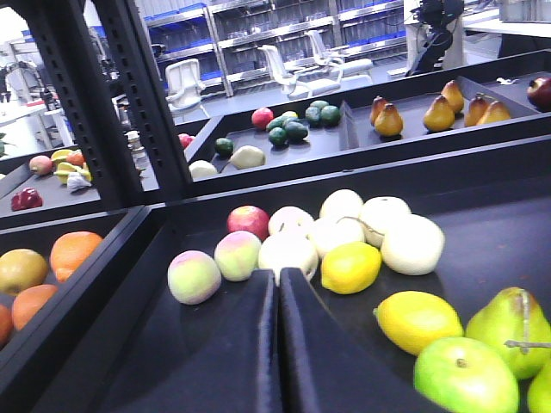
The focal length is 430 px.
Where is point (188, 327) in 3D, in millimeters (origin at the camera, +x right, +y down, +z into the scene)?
(-116, 183, 589)

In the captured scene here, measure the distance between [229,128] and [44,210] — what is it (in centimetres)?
75.5

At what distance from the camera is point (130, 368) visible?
533mm

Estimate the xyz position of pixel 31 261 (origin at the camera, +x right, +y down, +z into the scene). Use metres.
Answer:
(-0.427, 0.118, 0.765)

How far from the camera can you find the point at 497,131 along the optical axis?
0.848 m

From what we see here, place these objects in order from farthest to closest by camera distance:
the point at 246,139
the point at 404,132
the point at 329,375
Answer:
the point at 246,139 > the point at 404,132 > the point at 329,375

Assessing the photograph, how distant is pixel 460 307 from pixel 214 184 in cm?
56.9

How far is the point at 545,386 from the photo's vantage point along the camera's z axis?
1.085 feet

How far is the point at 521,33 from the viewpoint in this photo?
2.059 metres

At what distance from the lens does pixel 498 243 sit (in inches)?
23.96

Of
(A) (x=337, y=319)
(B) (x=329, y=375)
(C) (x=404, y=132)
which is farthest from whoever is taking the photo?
(C) (x=404, y=132)

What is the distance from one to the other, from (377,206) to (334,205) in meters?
0.072

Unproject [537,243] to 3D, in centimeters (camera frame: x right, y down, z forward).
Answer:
(36.3, 6.8, 58.9)

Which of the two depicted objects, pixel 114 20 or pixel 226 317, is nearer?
pixel 226 317

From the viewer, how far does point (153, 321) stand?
62.0cm

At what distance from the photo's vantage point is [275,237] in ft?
2.005

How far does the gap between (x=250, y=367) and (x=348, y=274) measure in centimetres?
49.8

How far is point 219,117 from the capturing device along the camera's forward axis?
5.197 ft

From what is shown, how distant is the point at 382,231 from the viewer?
2.035 ft

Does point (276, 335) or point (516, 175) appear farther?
point (516, 175)

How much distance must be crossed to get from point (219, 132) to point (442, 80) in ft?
2.609

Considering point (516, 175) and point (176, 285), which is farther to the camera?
point (516, 175)

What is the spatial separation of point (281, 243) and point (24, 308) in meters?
0.374
